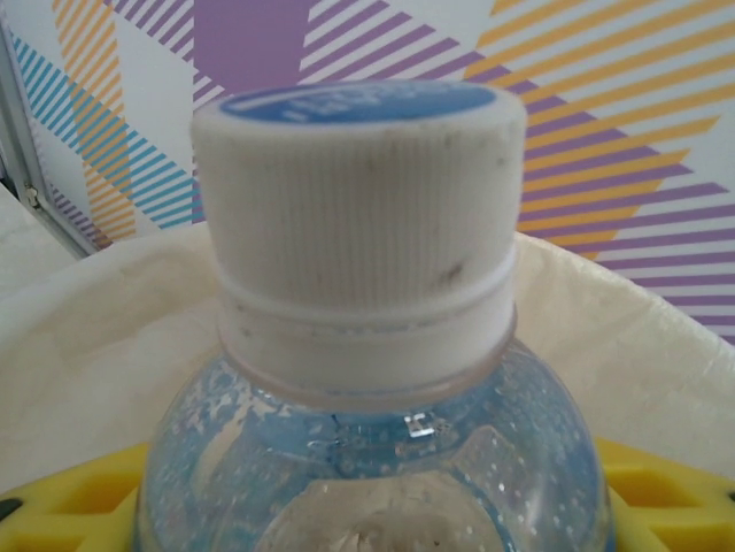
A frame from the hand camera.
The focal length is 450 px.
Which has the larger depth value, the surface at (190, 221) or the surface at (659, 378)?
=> the surface at (190, 221)
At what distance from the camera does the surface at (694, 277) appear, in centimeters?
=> around 17.1 centimetres
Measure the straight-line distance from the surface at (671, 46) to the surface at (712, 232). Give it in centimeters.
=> around 6.6 centimetres
